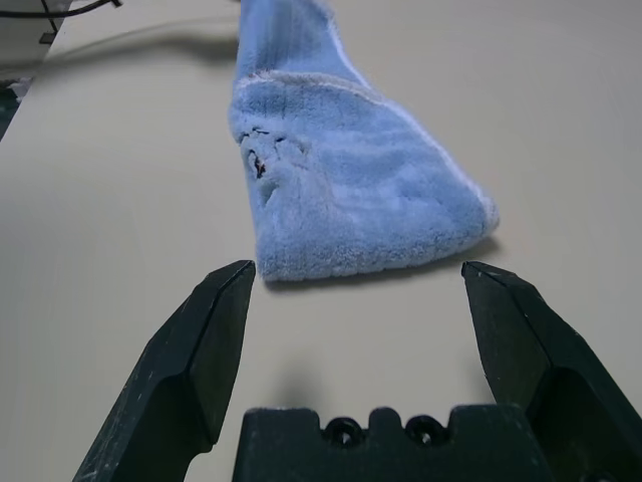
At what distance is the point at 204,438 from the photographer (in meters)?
0.084

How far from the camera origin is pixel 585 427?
6.7 centimetres

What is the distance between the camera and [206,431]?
83 mm

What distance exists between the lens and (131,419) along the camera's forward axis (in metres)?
0.064

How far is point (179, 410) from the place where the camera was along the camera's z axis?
0.246ft

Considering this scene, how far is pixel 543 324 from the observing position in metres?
0.081

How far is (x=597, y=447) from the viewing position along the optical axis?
64mm

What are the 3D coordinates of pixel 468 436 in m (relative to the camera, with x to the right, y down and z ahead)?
(0.022, 0.028, 0.056)

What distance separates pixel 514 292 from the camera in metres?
0.091

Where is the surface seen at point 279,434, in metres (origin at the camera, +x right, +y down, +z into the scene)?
(-0.005, 0.028, 0.057)
